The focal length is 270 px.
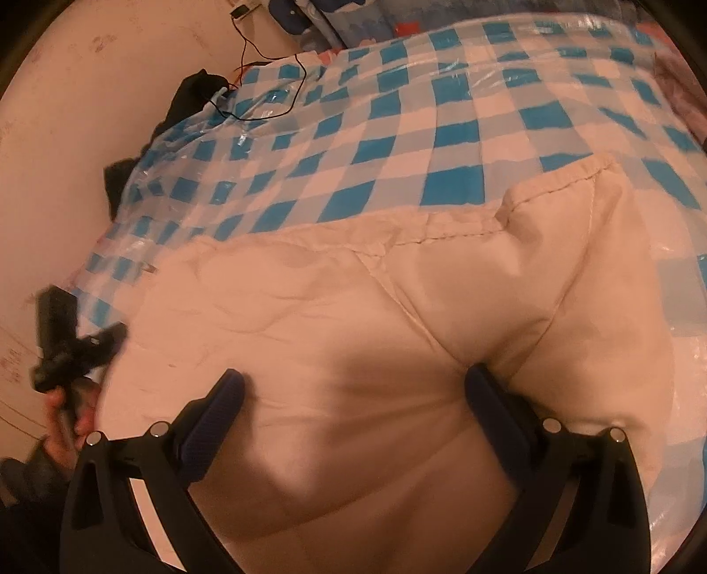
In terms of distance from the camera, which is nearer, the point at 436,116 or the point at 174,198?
the point at 436,116

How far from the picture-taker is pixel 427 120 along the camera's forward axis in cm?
29.7

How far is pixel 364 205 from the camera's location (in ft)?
0.838

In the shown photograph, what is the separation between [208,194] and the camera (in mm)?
485

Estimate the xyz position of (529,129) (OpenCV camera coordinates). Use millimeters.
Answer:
(176, -170, 197)

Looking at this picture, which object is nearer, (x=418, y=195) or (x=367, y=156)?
(x=418, y=195)

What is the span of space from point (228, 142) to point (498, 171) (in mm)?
559

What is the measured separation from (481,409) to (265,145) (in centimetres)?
58.4

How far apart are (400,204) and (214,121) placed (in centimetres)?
60.5

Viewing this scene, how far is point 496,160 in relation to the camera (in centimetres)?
19.9

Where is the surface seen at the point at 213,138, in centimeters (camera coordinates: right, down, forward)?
(-33.6, -36.9, 49.5)

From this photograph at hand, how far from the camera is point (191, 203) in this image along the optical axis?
482mm

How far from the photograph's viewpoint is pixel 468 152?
8.90 inches

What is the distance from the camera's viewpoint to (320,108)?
0.423 m

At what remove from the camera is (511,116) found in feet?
0.721

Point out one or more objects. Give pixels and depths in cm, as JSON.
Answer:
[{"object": "checked sheet", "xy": [398, 119], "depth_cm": 32.8}, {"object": "black garment", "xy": [195, 97], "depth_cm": 48.0}]

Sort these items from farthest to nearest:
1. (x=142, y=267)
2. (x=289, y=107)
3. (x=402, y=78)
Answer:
(x=289, y=107)
(x=142, y=267)
(x=402, y=78)

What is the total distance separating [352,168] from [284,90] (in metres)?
0.438
